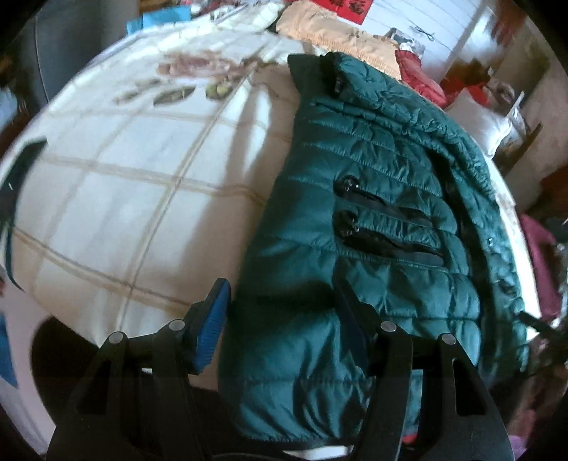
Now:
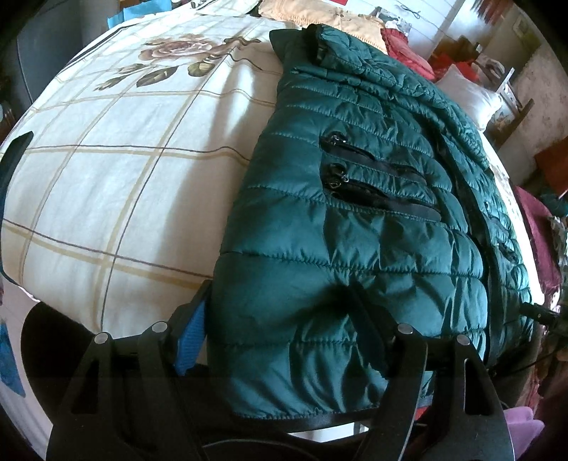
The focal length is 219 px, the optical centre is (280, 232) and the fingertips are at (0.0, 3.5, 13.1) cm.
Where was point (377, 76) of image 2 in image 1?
[392, 111]
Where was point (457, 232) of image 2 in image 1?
[457, 277]
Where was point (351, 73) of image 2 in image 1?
[367, 108]
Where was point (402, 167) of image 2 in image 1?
[411, 211]
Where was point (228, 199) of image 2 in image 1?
[243, 242]
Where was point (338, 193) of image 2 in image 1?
[348, 241]
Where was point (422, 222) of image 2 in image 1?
[425, 269]
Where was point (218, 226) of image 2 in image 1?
[233, 268]
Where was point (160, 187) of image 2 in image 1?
[177, 221]
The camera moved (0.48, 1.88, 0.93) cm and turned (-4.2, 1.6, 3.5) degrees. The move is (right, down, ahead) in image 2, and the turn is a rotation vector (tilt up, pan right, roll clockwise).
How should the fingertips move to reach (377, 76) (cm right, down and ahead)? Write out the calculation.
Match in image 1: (392, 111)
Lens distortion: too large to triangulate
Depth by eye ≈ 20.2 cm
Right of the camera ≈ 12.1 cm
Down from the camera ≈ -19.5 cm
From the fingertips = (right, down, depth) - fingertips = (12.1, -19.5, 20.2) - (0.0, 3.5, 13.1) = (12.1, -23.0, 7.1) cm
Would closing now pinch that exact spot? no
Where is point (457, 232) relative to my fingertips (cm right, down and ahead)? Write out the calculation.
Match in image 1: (457, 277)
Lens distortion: too large to triangulate
Depth by eye ≈ 13.9 cm
Right of the camera ≈ 14.8 cm
Down from the camera ≈ 0.1 cm
From the fingertips = (right, down, depth) - fingertips = (14.8, 0.1, 13.9) - (0.0, 3.5, 13.1) = (14.8, -3.4, 0.8) cm
Would closing now pinch that exact spot? no
